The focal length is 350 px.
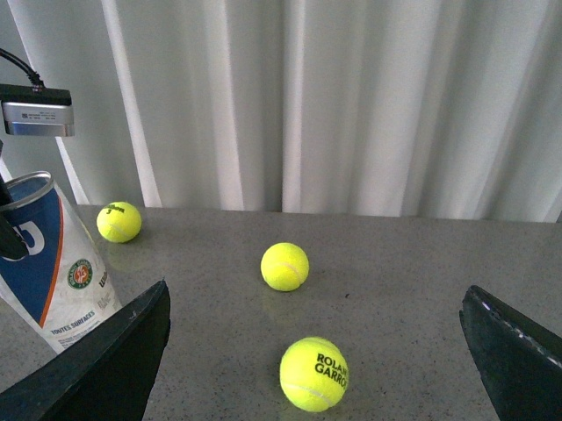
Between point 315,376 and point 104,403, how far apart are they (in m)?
0.273

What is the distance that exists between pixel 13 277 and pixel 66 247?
0.041 meters

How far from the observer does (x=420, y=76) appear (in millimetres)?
546

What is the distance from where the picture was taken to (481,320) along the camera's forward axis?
90mm

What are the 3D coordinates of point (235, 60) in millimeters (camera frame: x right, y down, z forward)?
(-72, -242, 547)

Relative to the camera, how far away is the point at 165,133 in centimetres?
64.5

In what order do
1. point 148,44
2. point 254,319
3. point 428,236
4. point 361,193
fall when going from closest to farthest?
point 254,319
point 148,44
point 428,236
point 361,193

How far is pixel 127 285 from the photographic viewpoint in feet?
1.675

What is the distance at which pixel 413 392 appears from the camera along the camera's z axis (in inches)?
14.41

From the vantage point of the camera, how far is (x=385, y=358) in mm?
404

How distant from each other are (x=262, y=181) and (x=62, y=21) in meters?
0.420

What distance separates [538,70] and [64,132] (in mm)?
679

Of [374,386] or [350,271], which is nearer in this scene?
[374,386]

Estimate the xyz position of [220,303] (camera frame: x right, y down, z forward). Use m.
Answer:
(-0.083, 0.122, 0.478)

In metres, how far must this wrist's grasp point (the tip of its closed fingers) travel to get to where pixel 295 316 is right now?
0.375

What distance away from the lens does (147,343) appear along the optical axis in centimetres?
8.6

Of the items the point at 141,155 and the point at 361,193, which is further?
the point at 361,193

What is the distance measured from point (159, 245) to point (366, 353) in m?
0.382

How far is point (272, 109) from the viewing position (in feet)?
2.049

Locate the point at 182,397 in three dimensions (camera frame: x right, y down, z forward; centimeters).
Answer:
(-10.2, 18.8, 35.7)

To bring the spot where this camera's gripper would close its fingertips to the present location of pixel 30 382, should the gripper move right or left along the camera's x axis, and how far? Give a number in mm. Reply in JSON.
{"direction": "left", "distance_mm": 53}

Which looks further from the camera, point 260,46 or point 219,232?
point 219,232

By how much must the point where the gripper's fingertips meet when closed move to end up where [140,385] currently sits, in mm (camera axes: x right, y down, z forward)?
(-42, 19, -17)

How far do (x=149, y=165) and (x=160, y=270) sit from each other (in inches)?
8.83

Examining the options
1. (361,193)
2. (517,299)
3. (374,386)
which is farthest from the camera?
(361,193)

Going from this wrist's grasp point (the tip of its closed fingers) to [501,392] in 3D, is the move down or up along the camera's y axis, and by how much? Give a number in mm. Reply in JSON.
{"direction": "down", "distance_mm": 21}

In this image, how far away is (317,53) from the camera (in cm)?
54.1
